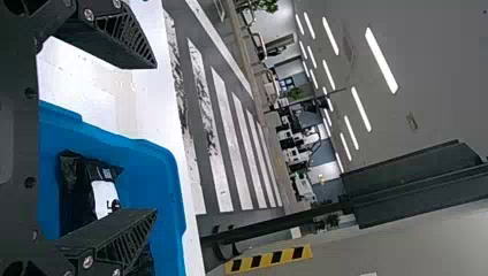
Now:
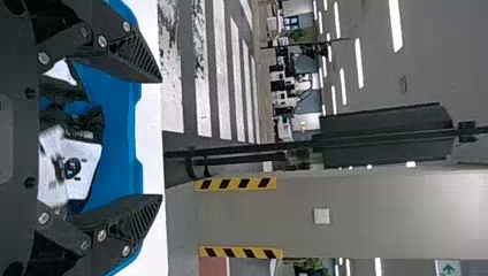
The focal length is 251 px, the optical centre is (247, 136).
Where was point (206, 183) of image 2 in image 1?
[237, 263]
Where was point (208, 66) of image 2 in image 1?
[219, 141]
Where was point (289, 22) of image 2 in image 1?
[285, 83]
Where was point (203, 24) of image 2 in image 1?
[209, 105]
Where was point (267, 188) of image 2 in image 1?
[303, 258]
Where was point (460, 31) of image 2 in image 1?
[449, 66]
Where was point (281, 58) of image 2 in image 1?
[285, 117]
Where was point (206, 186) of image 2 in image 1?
[237, 268]
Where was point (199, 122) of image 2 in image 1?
[219, 198]
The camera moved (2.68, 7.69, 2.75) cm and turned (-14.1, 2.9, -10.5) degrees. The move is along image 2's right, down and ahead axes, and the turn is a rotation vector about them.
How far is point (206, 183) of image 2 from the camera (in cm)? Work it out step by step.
In image 1: (237, 263)
Lens distortion: small
Corrected for the turn = (237, 263) rotated by (14.1, -2.9, 10.5) degrees = (210, 189)
Parallax in y = 189 - 183 = 6 px, too small to triangulate
Estimated depth ≈ 241.0 cm
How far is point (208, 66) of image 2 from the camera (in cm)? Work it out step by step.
In image 1: (219, 141)
Lens distortion: small
Corrected for the turn = (219, 141) rotated by (14.1, -2.9, 10.5) degrees = (210, 72)
Parallax in y = 72 - 66 = 6 px, too small to triangulate
Estimated depth ≈ 309.4 cm
